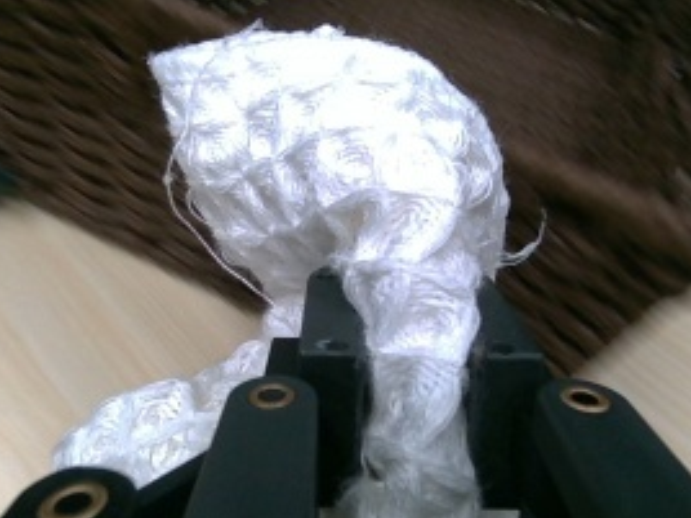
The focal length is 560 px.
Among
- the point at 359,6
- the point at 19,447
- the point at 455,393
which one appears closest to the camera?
the point at 455,393

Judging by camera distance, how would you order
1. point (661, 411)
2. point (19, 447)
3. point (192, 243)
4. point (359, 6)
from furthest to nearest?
point (359, 6) → point (661, 411) → point (192, 243) → point (19, 447)

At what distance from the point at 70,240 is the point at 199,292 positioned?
0.064m

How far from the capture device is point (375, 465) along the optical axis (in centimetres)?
7.8

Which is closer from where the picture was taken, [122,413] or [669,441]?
[122,413]

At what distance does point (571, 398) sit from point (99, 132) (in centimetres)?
19.1

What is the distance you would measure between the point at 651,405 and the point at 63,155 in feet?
0.885

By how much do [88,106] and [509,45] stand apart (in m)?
0.317

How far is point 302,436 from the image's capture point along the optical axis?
6.2 centimetres

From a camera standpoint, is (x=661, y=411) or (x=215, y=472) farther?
(x=661, y=411)

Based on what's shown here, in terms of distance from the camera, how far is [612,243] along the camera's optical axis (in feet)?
0.472

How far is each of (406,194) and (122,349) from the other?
17.2 cm

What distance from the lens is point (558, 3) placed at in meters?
0.446

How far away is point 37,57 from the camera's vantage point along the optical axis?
0.193 m

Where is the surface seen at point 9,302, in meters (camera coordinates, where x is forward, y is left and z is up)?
(0.224, 0.136, -0.018)

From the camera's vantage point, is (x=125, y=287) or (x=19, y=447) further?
(x=125, y=287)

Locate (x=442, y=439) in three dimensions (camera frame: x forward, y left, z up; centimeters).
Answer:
(7.8, -1.3, -2.5)

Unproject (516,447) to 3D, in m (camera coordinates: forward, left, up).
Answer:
(0.077, -0.024, -0.026)

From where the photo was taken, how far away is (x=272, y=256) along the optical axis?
0.332 feet

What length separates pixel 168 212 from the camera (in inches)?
8.59

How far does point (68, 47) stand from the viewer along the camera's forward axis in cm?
18.4

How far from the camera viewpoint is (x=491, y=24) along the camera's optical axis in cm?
42.9
